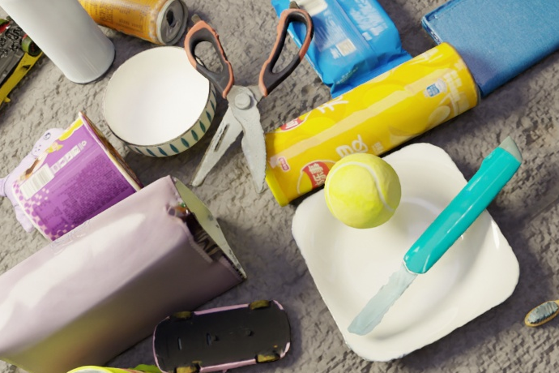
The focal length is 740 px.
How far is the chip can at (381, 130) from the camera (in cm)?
70.7
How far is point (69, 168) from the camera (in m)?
0.68
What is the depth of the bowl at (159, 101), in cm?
77.3
